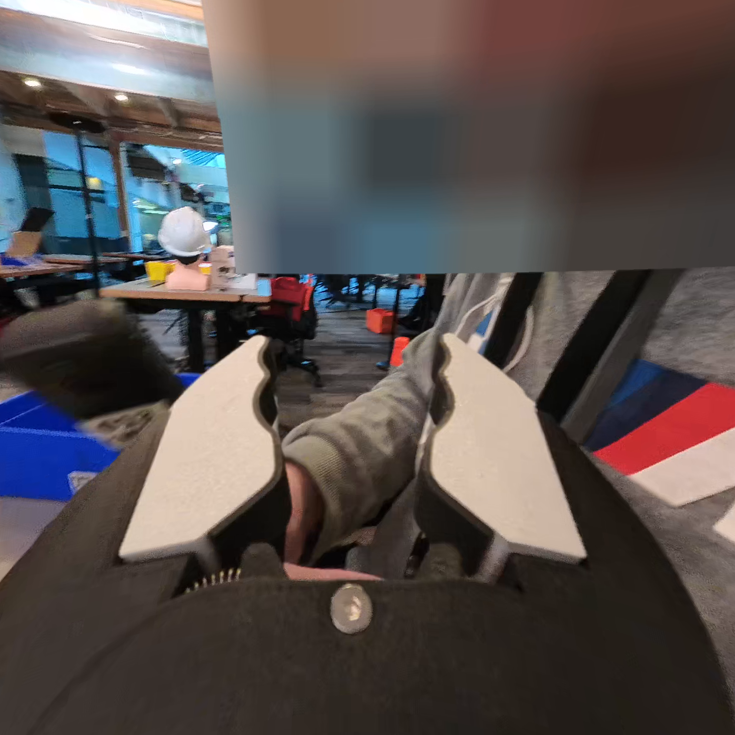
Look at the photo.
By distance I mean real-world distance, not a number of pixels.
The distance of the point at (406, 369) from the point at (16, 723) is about 35 cm.
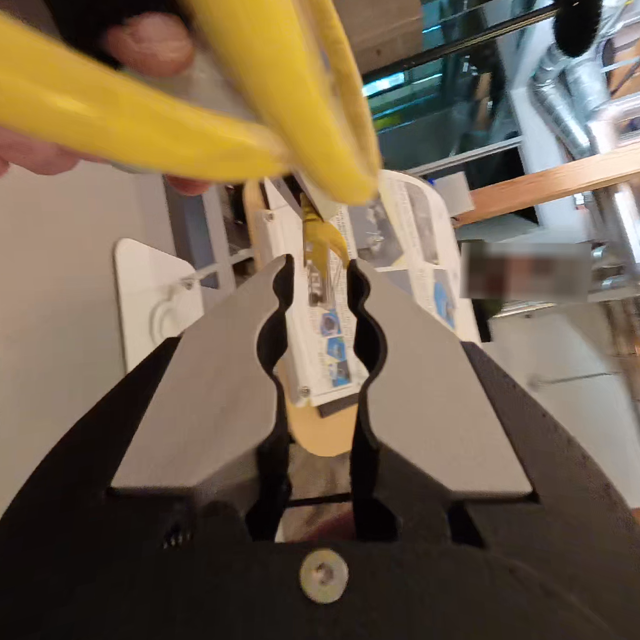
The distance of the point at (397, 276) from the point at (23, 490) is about 49 cm.
